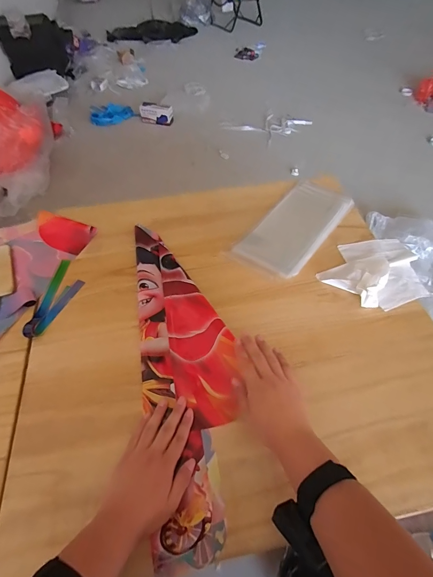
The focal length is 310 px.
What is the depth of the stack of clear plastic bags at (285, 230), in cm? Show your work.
Opposite edges: (324, 188), (259, 267)
Real span ≈ 25.2 cm
Apparent span = sqrt((324 - 259)^2 + (267 - 188)^2) = 102 px
Distance = focal length * real span / apparent span = 310 * 25.2 / 102 = 76.6 cm
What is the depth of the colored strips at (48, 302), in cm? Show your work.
Opposite edges: (70, 261), (26, 337)
Real span ≈ 18.7 cm
Apparent span = sqrt((70 - 26)^2 + (337 - 261)^2) = 88 px
Distance = focal length * real span / apparent span = 310 * 18.7 / 88 = 65.9 cm
